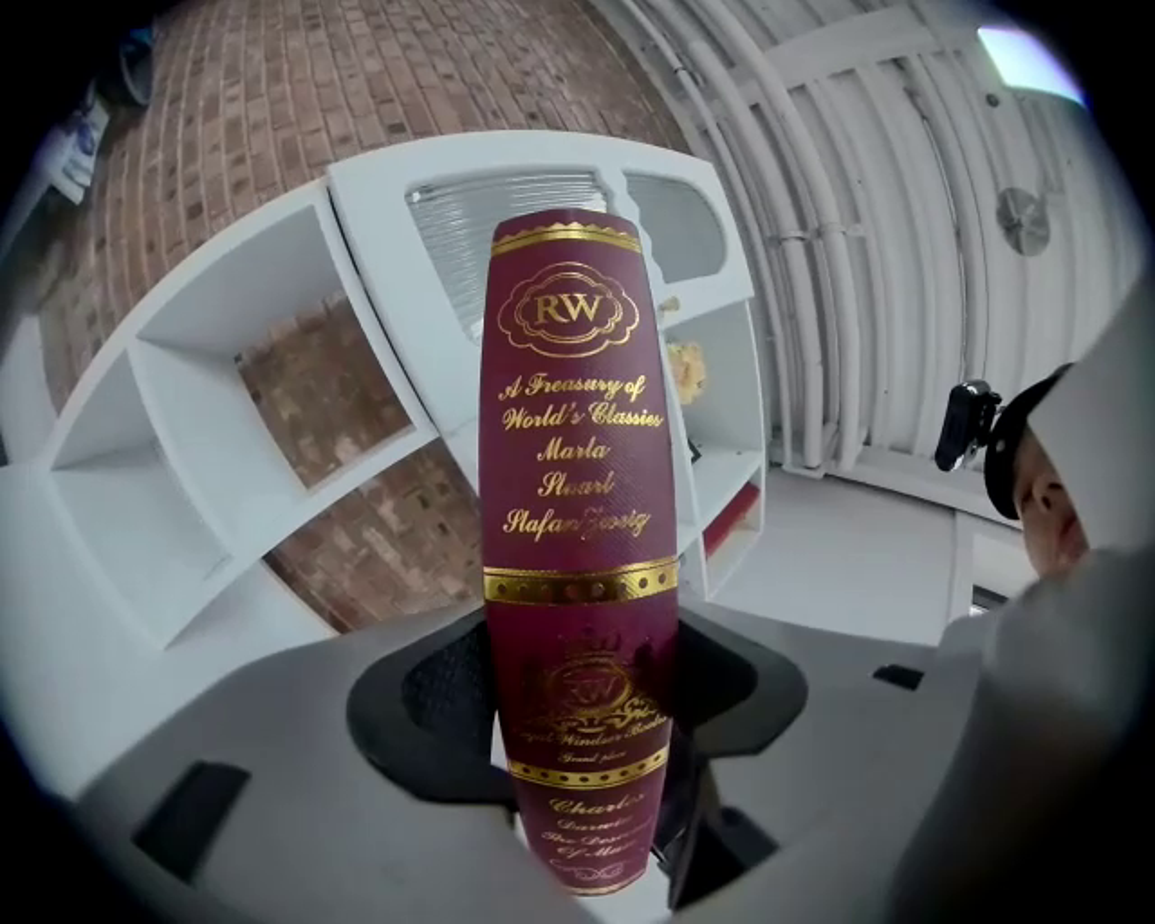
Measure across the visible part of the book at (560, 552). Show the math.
True span ≈ 5.9 cm
Endpoints: (483, 555), (676, 548)
Span in pixels = √((676 − 483)² + (555 − 548)²) = 193 px
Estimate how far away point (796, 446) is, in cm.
113.7
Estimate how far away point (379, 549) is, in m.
0.49
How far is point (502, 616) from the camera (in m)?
0.08
